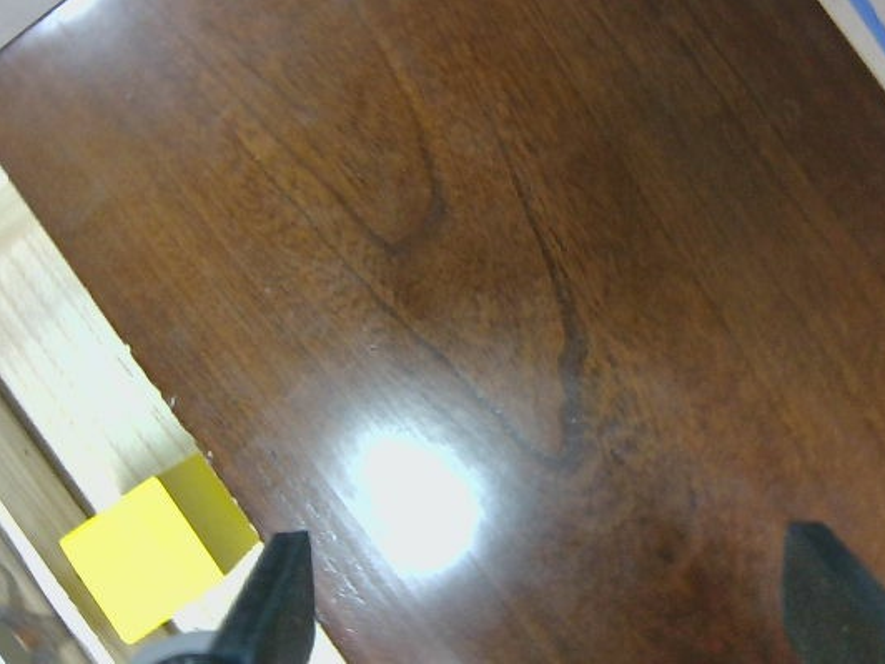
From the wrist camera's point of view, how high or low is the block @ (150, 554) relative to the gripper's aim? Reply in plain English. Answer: In the end effector's frame, the block @ (150, 554)'s up/down displacement from the approach line is 0.071 meters down.
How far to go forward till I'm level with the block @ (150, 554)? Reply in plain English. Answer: Depth-wise, along the approach, the block @ (150, 554) lies in front of the fingers by 0.137 meters.
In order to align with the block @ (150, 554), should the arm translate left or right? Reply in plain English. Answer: To grasp the block @ (150, 554), the jaws have to slide left.
